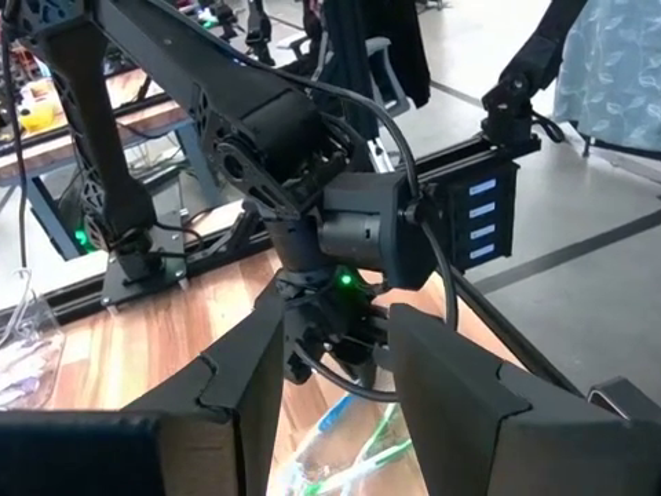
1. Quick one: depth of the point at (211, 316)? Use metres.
0.567
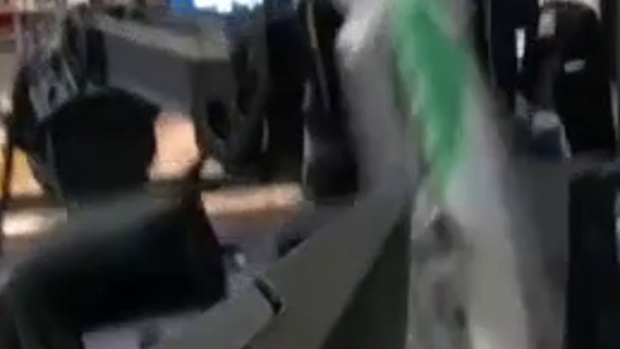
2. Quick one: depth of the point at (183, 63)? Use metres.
0.385
